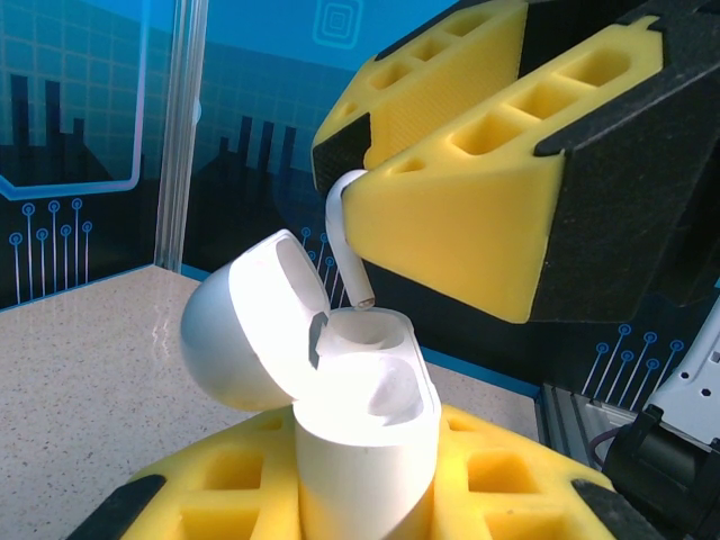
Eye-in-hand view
Distance from camera to the spot at pixel column 173, row 167 minus distance to the spot at pixel column 455, row 192: what is it?
approximately 72.8cm

Of the spot at pixel column 599, row 150 and the spot at pixel column 658, row 464, which is a longer way from the camera?
the spot at pixel column 658, row 464

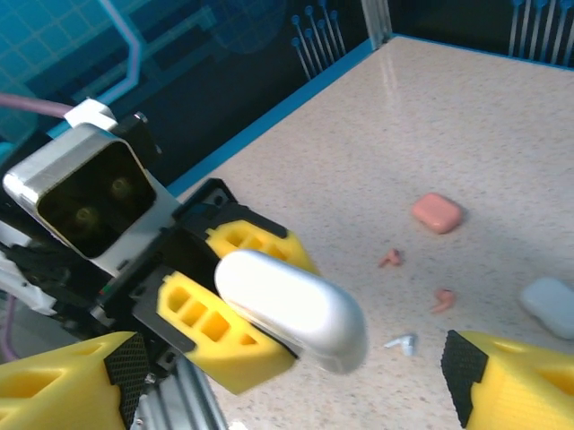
Of the spot at pixel column 366, row 161 and the spot at pixel column 91, row 173, which is a longer way from the camera?
the spot at pixel column 366, row 161

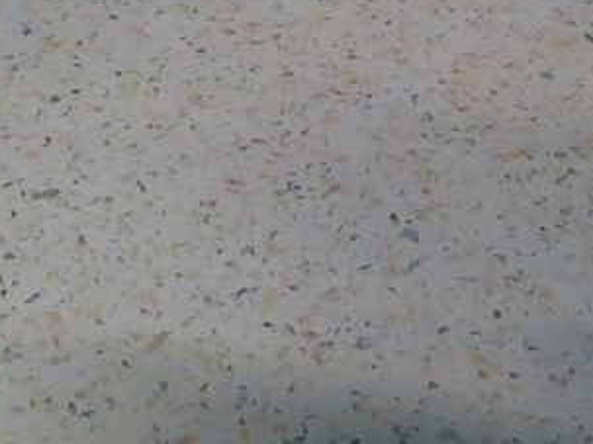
Of the spot at pixel column 222, row 413 and the spot at pixel column 310, row 44, which is a longer way from the camera?
the spot at pixel column 310, row 44

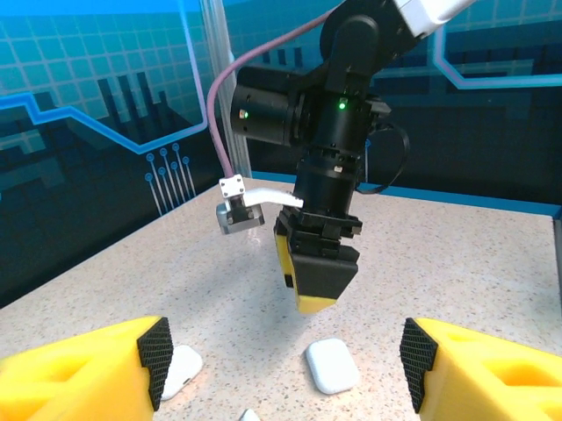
Of the spot at pixel column 102, row 316 and the spot at pixel column 447, row 380, which is a longer way from the camera?
the spot at pixel column 102, row 316

